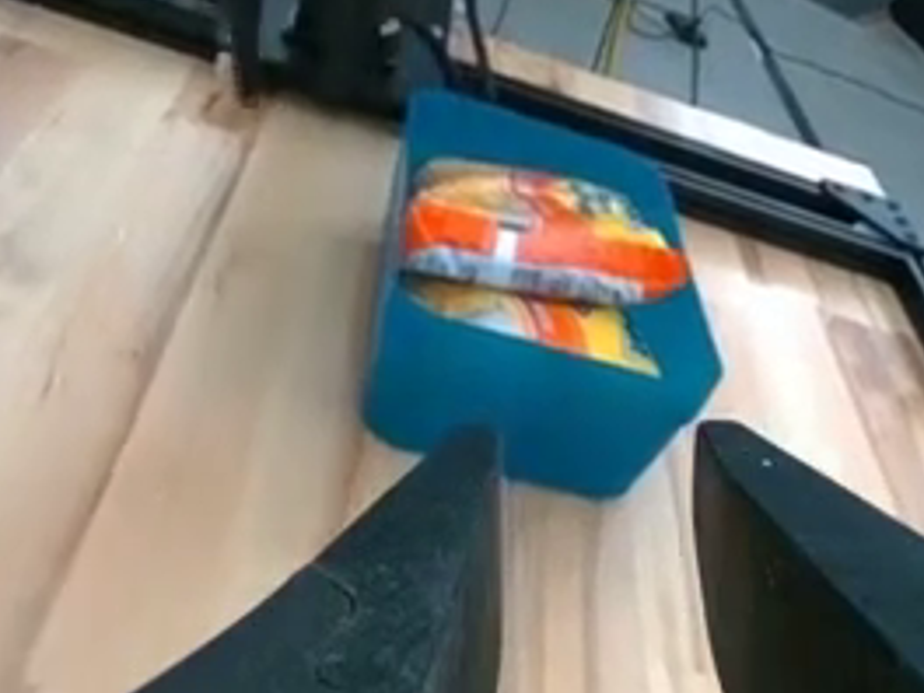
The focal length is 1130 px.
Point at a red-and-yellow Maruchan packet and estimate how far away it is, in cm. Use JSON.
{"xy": [530, 232], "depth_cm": 44.9}
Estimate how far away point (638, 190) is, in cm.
52.9
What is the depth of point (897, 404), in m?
0.582
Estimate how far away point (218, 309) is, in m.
0.454
